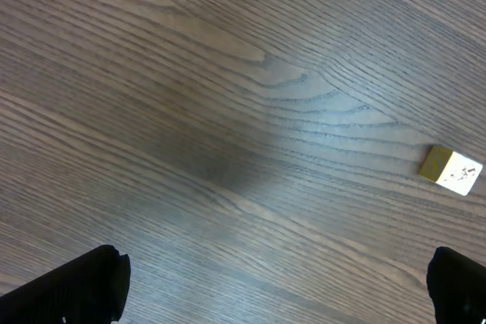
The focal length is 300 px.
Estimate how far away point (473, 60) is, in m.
0.266
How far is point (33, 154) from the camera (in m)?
0.258
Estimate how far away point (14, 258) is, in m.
0.275
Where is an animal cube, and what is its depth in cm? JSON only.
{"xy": [449, 168], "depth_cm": 25.0}
